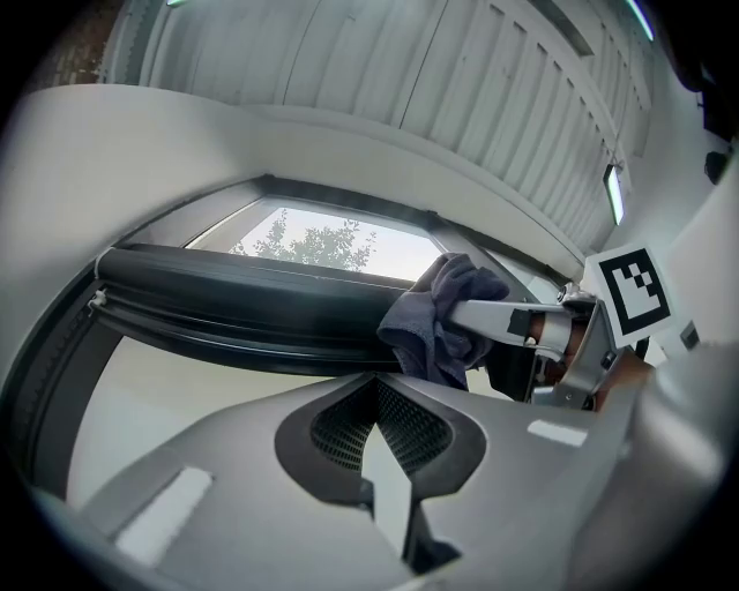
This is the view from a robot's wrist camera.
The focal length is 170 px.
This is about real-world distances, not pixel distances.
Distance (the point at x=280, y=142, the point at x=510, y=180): 167.8 cm
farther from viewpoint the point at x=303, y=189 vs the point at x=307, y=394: the point at x=303, y=189
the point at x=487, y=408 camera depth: 5.8 cm
